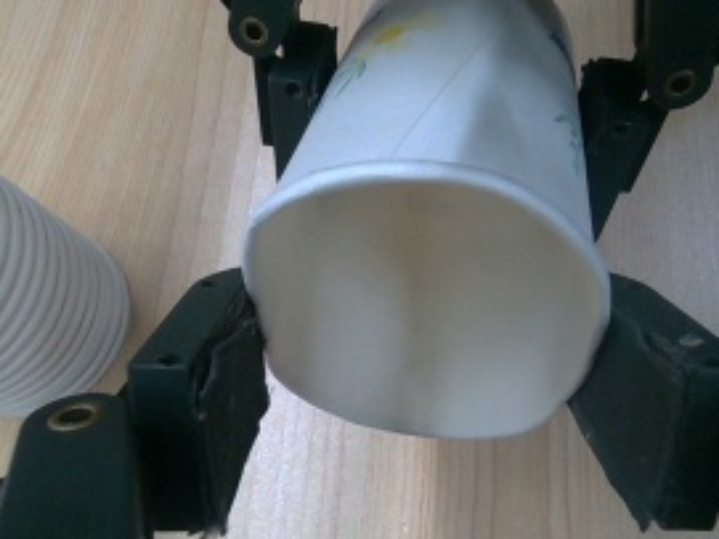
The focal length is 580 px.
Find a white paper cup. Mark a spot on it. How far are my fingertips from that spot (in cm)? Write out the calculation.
Where the fingertips would meet: pixel (428, 357), depth ≈ 11.4 cm
White paper cup: pixel (423, 272), depth ≈ 8.6 cm
Forward = object depth - fingertip depth = 8.6 - 11.4 = -2.8 cm
Right of the fingertips ≈ -0.3 cm
Down from the fingertips ≈ -1.4 cm
Total distance = sqrt(forward^2 + right^2 + down^2) = sqrt((-2.8)^2 + (-0.3)^2 + (-1.4)^2) = 3.1 cm
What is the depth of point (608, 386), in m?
0.085
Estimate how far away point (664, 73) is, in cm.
9.4
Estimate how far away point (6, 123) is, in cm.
25.6
